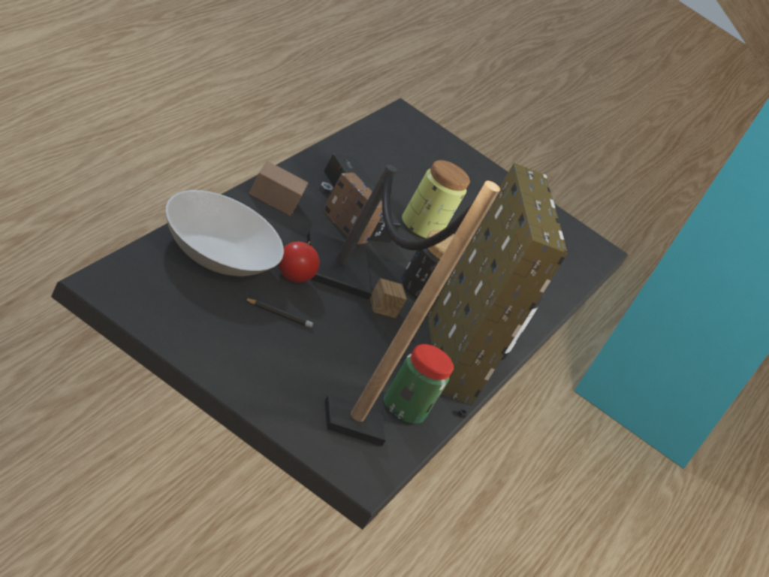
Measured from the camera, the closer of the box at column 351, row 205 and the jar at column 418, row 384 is the jar.
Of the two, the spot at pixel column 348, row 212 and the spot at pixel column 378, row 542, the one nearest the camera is the spot at pixel column 348, row 212.
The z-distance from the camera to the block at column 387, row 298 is 8.4 feet.
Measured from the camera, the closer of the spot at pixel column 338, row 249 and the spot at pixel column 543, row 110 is the spot at pixel column 338, row 249.
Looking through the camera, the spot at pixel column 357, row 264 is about 8.6 feet away.
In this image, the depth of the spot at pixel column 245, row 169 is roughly 13.7 feet.
